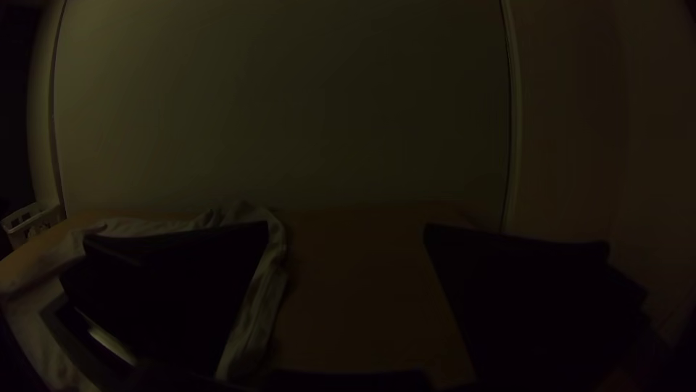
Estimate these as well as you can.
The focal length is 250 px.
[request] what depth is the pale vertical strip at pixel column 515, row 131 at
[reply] 601 mm.
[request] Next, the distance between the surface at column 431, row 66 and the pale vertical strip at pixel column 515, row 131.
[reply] 324 mm.
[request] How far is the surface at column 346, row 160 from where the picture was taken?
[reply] 580 mm.
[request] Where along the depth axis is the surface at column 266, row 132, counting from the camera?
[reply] 558 mm.
